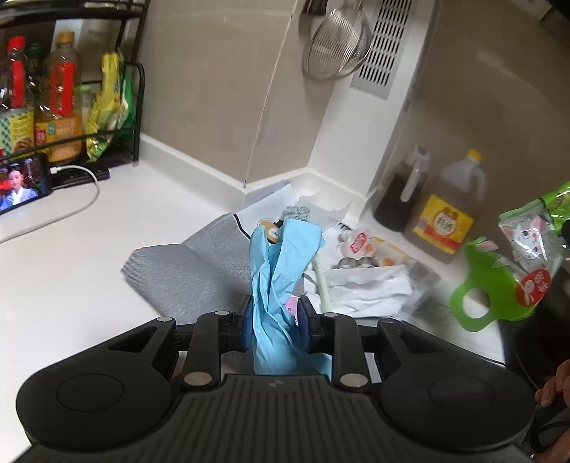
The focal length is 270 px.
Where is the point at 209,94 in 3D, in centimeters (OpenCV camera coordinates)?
(-11.2, -23.8, 38.0)

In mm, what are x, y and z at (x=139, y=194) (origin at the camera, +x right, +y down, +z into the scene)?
(-243, -77, 418)

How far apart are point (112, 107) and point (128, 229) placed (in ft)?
0.85

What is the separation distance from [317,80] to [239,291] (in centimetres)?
38.7

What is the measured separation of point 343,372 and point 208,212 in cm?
39.3

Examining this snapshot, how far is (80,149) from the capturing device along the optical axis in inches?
15.17

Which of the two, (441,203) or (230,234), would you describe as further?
(441,203)

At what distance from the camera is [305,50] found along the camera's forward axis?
0.33m

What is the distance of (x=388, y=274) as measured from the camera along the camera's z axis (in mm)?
297

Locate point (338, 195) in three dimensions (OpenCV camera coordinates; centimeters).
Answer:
(12.9, -9.2, 54.4)

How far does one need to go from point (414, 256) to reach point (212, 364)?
54.7 centimetres

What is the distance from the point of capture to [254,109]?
35.4 centimetres

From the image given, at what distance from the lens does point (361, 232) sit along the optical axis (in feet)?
1.36

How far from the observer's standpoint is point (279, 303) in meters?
0.14

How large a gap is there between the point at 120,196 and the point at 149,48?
12.80 inches

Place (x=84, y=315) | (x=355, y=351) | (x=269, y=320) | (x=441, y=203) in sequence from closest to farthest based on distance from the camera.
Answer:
(x=355, y=351) < (x=269, y=320) < (x=84, y=315) < (x=441, y=203)

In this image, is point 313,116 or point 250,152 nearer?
point 250,152

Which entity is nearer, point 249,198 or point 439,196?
point 249,198

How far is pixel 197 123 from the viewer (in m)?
0.41

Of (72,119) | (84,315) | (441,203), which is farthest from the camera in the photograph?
(441,203)

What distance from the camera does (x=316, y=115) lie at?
48.7cm

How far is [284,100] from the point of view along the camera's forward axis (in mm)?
371

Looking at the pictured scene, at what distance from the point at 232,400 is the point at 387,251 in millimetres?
346
